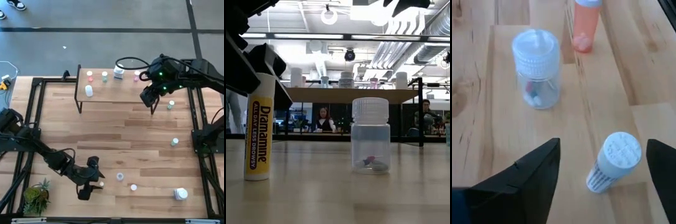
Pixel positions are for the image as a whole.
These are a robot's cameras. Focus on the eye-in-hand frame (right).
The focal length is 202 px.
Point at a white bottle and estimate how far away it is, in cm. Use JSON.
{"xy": [614, 163], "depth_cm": 9.0}
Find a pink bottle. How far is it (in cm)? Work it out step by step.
Pixel: (584, 25)
Edge pixels: (573, 25), (596, 26)
Span in the image = √((596 - 573)² + (26 - 25)²) = 23 px
True span ≈ 2.2 cm
Distance = focal length · true span / span in the image = 202 · 2.2 / 23 = 19.3 cm
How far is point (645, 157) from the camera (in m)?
0.170
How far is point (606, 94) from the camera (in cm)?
19.7
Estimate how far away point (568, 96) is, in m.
0.191
